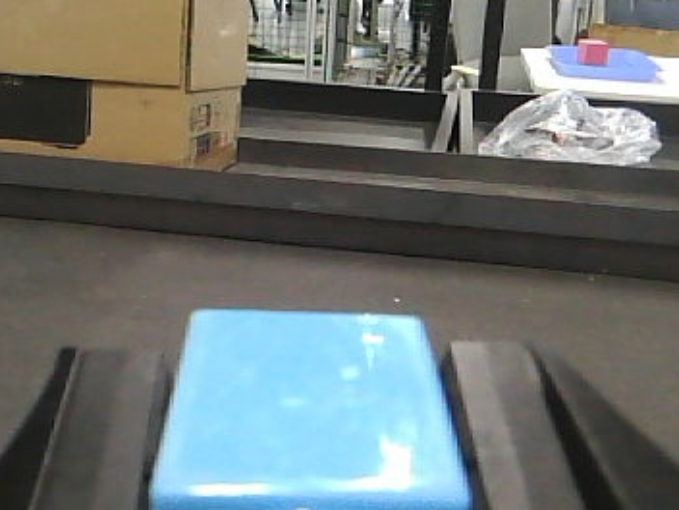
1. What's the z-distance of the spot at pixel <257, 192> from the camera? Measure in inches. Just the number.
39.0
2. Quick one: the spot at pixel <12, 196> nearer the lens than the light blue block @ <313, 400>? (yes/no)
no
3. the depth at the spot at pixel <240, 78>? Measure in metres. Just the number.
1.138
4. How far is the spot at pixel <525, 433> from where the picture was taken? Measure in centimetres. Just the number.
9.7
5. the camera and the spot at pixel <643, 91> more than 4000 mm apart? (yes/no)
no
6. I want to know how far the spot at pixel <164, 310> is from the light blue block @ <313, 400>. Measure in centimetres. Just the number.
77.3
